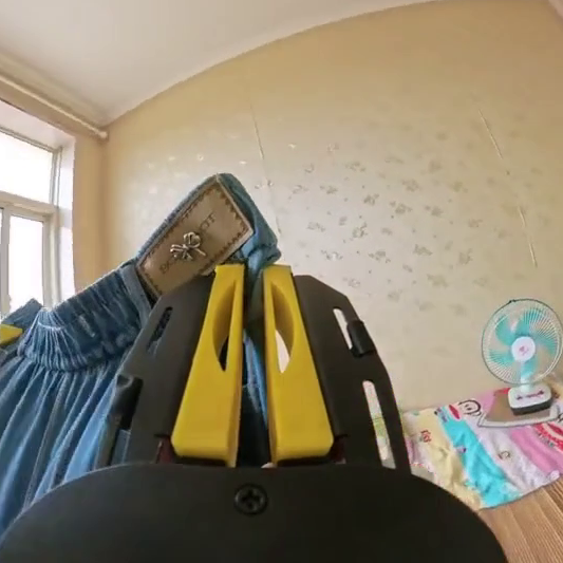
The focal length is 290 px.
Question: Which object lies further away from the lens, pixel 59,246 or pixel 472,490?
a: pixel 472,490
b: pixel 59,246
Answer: b

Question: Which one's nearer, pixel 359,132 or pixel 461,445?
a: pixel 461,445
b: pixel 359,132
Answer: a

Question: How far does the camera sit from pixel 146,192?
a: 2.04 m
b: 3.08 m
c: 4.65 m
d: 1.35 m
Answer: a

